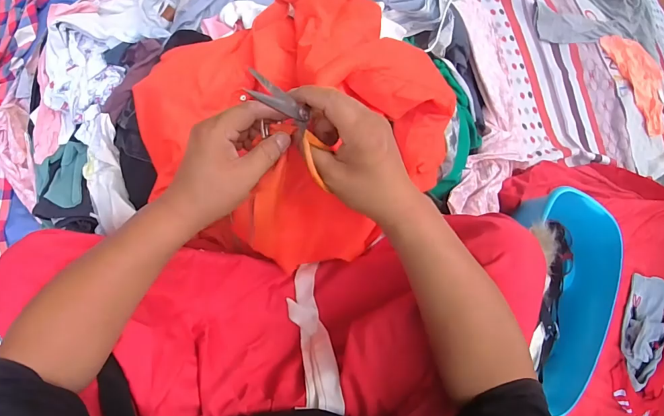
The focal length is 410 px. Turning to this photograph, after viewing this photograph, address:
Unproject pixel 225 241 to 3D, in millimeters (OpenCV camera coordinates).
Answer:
(-168, 53, 636)

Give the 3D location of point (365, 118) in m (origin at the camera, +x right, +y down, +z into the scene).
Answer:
(0.030, -0.075, 0.344)

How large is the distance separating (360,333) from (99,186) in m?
0.556

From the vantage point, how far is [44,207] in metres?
0.680

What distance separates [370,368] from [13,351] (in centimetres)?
38.3

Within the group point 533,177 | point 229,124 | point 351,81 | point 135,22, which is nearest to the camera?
point 229,124

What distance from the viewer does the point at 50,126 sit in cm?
73.1

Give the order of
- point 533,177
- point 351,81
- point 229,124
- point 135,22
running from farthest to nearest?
point 533,177, point 135,22, point 351,81, point 229,124

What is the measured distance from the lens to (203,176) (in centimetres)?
33.9

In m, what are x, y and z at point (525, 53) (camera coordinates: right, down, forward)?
(0.563, -0.436, 1.014)

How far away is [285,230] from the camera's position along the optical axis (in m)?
0.491

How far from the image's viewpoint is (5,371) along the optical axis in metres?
0.256

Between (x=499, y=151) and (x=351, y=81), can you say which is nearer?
(x=351, y=81)

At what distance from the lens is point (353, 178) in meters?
0.368

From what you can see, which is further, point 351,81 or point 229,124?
point 351,81

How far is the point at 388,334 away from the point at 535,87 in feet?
2.902

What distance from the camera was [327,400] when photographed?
1.442ft

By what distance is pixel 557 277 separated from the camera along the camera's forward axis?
872 mm

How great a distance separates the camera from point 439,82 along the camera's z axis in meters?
0.596

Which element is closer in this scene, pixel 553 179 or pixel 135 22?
pixel 135 22

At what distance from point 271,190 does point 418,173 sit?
319 millimetres

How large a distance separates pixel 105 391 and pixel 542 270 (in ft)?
1.677

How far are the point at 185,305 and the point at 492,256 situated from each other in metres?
0.381
